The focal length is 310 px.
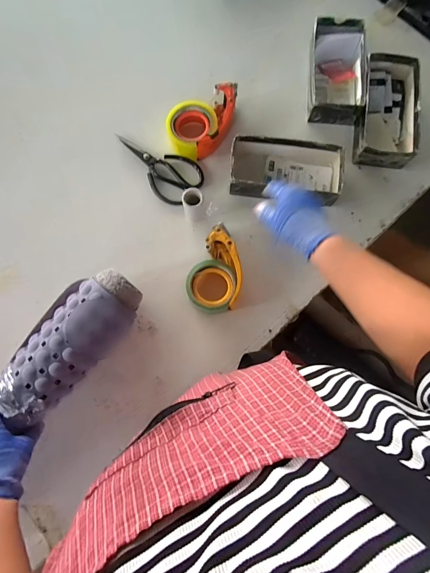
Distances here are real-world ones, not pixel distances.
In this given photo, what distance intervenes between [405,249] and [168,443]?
0.99 m

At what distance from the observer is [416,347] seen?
354mm

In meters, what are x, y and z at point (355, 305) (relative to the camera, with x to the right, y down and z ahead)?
(0.188, 0.026, 0.413)

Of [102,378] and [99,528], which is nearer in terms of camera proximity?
[99,528]

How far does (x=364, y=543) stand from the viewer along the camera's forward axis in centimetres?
15.4

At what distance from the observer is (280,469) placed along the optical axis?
0.684 feet

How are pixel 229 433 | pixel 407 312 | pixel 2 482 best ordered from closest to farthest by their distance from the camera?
pixel 229 433 < pixel 407 312 < pixel 2 482

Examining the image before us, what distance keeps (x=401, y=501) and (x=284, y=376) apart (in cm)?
12.8

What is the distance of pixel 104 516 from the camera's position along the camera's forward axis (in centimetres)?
23.6

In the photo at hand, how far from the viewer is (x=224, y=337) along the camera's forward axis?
589 millimetres

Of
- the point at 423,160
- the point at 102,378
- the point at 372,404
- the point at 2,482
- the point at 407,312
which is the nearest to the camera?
the point at 372,404

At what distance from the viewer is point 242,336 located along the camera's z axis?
1.933 feet

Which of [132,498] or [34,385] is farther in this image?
[34,385]

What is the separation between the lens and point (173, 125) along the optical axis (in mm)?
626

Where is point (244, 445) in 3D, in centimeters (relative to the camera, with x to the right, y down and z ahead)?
(2.2, 12.0, 23.3)

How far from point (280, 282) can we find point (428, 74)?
59.9 cm

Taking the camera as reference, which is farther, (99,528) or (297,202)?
(297,202)

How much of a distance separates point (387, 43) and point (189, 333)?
815 millimetres

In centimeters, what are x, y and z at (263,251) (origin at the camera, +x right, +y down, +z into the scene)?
(9.8, -7.1, 62.0)

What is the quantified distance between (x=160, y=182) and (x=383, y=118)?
19.57 inches

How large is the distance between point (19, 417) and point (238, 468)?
40.7cm

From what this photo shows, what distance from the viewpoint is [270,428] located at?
23.8cm

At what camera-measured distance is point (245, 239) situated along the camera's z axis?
62.9 centimetres
